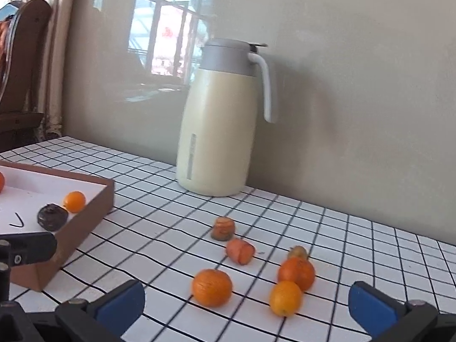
Is the cream thermos jug under 8 cm wide?
Answer:
No
Is the cream thermos jug to the right of the dark fruit at x=52, y=216 or to the left of it, in the image?
Answer:
Right
Identify the direction, left or right, in which the shallow brown box at x=86, y=213 must move to be horizontally centred in the picture.
Answer:
Right
Toward the cream thermos jug, does the dark fruit at x=52, y=216 need to move up or down in the image?
Answer:
Up
To get to the shallow brown box at x=86, y=213, does the cream thermos jug need to travel up or down in the frame?
Answer:
Down
